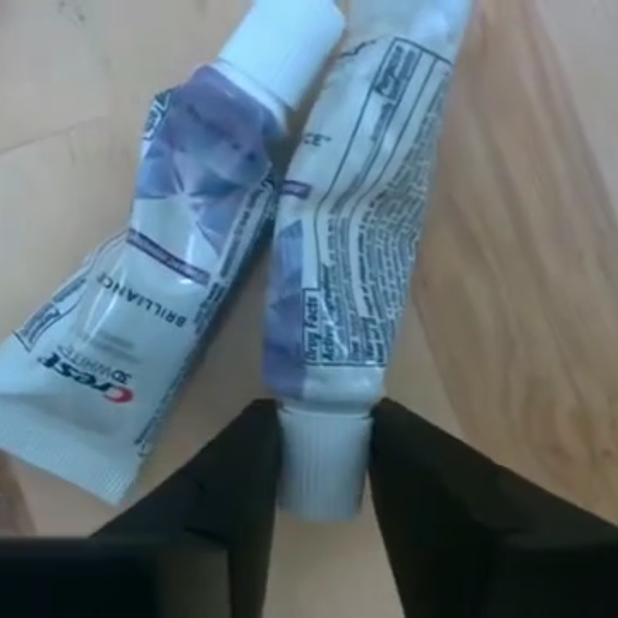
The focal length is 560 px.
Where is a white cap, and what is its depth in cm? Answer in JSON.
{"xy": [284, 40], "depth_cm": 9.3}
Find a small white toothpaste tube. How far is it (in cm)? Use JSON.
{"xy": [349, 220], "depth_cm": 9.3}
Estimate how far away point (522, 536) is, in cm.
5.6
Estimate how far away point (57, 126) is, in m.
0.113
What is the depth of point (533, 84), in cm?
11.6
